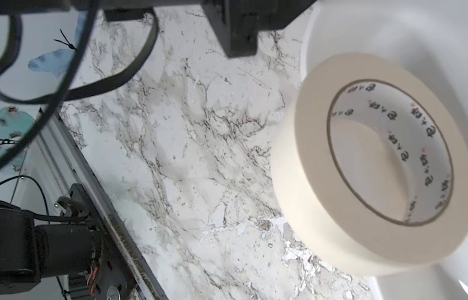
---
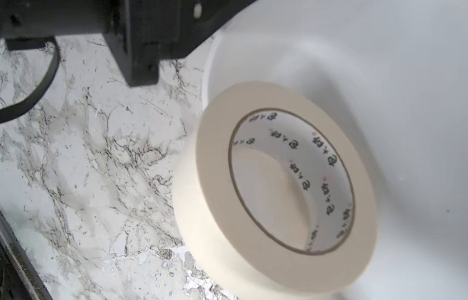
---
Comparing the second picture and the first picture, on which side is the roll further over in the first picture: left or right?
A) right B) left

A

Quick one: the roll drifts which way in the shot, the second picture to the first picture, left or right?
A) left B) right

B

